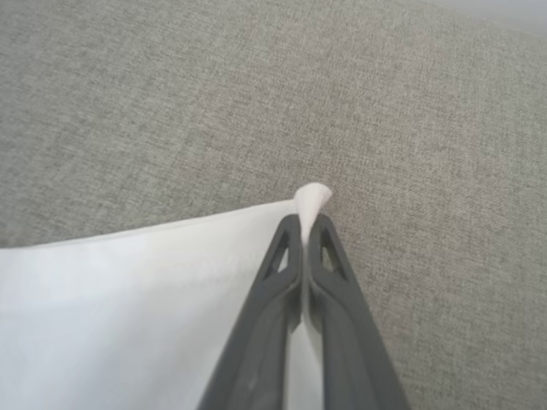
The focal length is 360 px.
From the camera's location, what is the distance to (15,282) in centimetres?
10.6

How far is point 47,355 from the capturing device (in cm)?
9.9

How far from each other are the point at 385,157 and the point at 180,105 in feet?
0.244

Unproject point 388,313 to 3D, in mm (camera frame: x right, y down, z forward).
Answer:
(34, 32, 106)

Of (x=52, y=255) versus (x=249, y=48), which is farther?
(x=249, y=48)

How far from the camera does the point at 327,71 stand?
0.137 m

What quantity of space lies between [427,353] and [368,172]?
59 millimetres

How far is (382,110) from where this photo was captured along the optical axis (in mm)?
131

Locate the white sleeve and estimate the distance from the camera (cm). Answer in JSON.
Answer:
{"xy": [67, 321], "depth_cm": 10.3}

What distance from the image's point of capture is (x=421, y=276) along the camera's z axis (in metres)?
0.110

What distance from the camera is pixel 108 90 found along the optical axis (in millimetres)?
131

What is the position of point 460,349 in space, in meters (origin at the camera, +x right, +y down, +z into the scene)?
(0.055, 0.043, 0.103)

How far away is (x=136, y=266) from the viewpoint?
0.355ft

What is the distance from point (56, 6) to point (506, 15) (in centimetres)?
33.1

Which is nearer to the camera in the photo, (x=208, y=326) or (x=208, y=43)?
(x=208, y=326)

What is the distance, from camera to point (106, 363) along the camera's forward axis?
9.9 centimetres

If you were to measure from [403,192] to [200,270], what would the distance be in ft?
0.228
